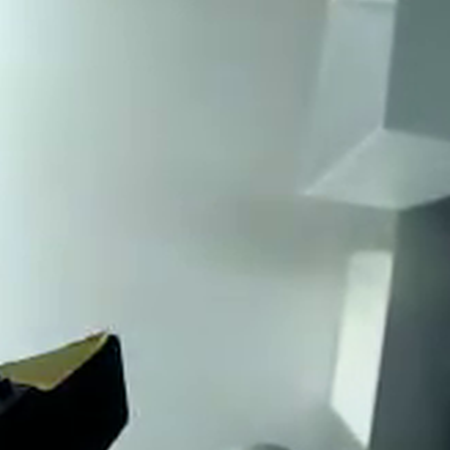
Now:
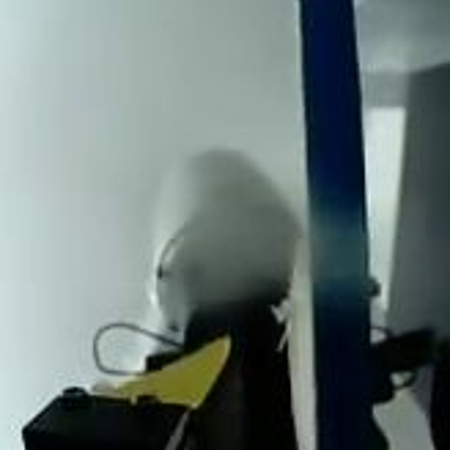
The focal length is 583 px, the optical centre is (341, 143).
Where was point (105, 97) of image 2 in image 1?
[99, 220]
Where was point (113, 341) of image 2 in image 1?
out of view
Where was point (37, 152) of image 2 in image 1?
[26, 262]
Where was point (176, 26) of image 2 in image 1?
[174, 160]
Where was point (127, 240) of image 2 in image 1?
hidden
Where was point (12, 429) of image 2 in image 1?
out of view
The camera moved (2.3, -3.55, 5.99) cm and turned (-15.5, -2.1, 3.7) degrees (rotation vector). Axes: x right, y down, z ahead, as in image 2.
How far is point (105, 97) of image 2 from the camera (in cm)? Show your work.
In image 1: (99, 220)
Lens distortion: too large to triangulate
Depth ~ 149.5 cm
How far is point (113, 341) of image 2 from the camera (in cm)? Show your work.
In image 1: out of view, so can't triangulate
Depth ~ 149.3 cm
